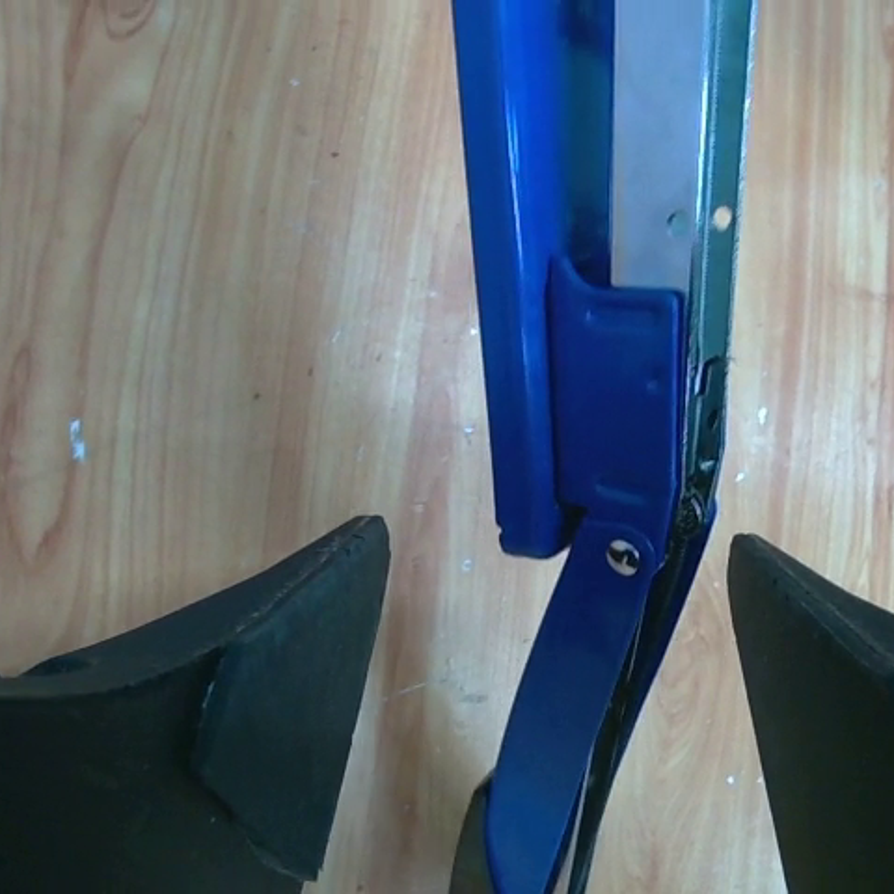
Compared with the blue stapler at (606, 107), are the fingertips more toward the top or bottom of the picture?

bottom

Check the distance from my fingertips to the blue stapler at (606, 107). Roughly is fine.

8 centimetres

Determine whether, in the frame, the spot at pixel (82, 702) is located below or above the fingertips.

below

